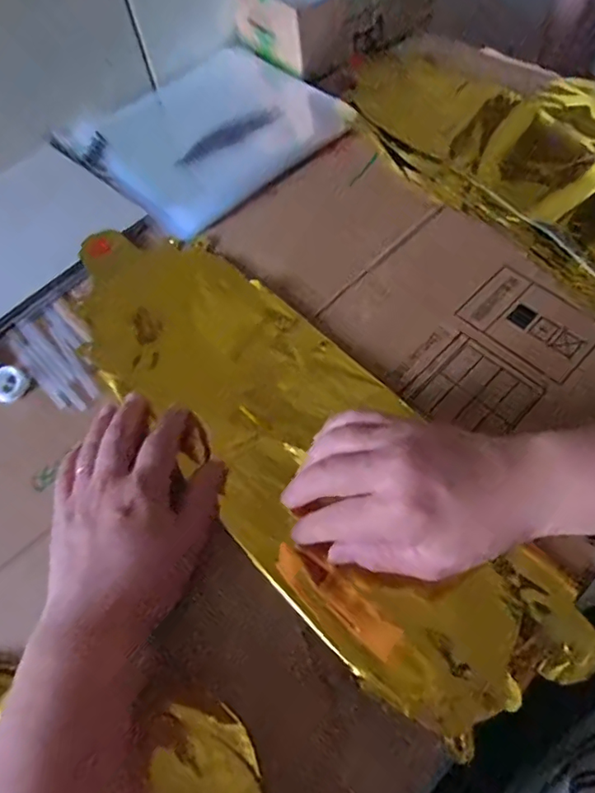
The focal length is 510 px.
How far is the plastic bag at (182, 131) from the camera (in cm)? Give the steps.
Edge pixels: (51, 143), (350, 112)
Physical size ≈ 29.7 cm
Size in the image = √((350 − 51)² + (143 − 112)²) = 301 px
Distance from the camera = focal length × physical size ÷ size in the image = 510 × 29.7 ÷ 301 = 50.3 cm
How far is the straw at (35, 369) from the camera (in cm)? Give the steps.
Edge pixels: (10, 338), (67, 407)
Physical size ≈ 6.8 cm
Size in the image = √((67 − 10)² + (407 − 338)²) = 89 px
Distance from the camera = focal length × physical size ÷ size in the image = 510 × 6.8 ÷ 89 = 39.0 cm
